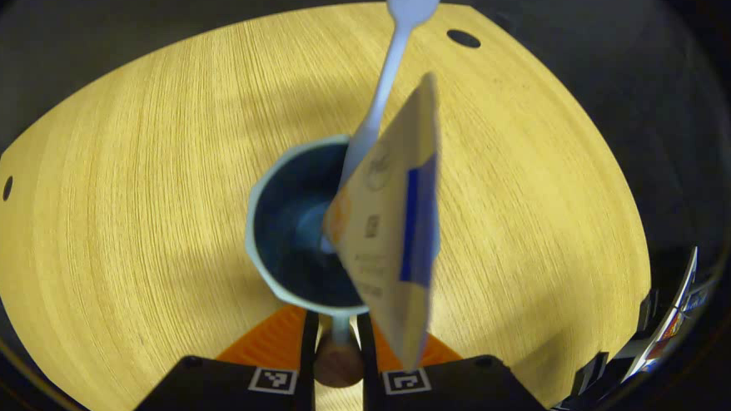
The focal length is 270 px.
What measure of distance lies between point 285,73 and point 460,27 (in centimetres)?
31.7

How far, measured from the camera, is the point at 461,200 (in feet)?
0.82

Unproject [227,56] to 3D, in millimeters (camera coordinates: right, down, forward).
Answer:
(-182, -228, 270)

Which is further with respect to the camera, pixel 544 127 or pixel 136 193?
pixel 544 127

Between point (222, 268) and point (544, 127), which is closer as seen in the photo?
point (222, 268)

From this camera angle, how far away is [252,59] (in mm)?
272

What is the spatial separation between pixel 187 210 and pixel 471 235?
0.908 feet

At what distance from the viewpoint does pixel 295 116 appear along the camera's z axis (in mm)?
256

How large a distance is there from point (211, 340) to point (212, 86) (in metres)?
0.32

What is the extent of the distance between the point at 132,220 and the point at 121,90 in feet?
0.81

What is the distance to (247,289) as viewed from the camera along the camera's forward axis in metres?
0.21

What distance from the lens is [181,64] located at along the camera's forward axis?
0.26m

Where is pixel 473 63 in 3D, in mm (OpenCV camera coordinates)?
(161, -222, 306)

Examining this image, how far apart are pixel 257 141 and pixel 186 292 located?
0.19m

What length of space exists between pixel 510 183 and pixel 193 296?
13.86 inches

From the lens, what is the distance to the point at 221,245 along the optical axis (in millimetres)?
215

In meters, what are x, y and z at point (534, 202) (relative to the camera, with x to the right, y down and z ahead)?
(0.195, 0.001, 0.263)

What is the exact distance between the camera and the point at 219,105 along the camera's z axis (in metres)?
0.25

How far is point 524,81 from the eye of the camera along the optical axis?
0.32 meters

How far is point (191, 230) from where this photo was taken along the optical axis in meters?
0.21

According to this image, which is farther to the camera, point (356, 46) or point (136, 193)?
point (356, 46)
